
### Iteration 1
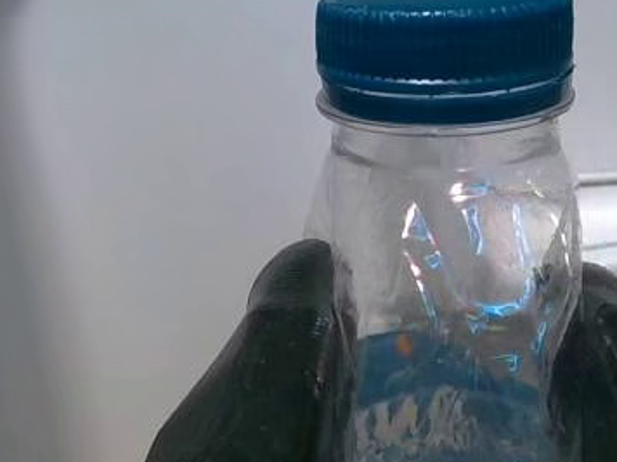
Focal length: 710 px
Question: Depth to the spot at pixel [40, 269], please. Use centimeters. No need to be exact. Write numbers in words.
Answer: twenty-one centimetres

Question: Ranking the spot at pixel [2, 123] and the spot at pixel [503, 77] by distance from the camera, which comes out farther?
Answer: the spot at pixel [2, 123]

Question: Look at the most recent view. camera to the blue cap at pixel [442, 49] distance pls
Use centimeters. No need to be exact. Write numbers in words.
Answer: seven centimetres


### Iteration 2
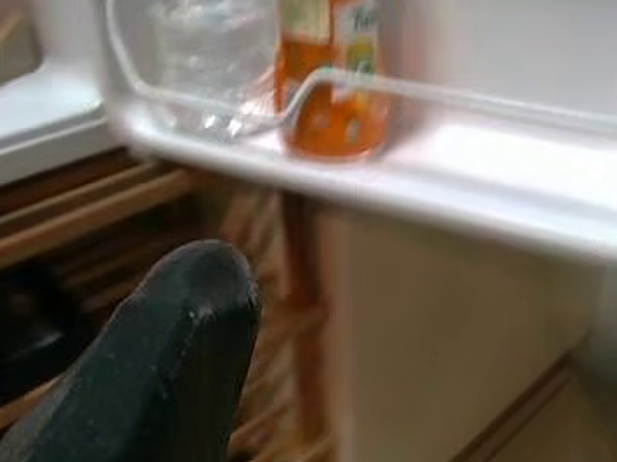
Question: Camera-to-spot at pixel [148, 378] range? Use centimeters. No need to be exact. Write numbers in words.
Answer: seven centimetres

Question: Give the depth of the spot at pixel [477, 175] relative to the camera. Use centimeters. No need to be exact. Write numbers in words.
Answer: thirty-two centimetres

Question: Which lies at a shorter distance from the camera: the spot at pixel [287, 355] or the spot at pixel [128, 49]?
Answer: the spot at pixel [128, 49]

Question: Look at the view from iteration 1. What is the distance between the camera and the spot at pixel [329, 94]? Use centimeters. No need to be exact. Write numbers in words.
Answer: eight centimetres

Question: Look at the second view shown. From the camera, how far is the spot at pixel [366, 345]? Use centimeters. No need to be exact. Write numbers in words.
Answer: sixty-nine centimetres

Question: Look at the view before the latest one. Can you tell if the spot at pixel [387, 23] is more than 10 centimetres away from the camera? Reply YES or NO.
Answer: NO

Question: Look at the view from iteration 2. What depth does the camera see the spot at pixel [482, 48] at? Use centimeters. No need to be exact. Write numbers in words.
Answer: thirty-two centimetres

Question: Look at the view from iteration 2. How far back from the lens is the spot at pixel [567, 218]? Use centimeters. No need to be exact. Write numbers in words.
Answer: twenty-nine centimetres

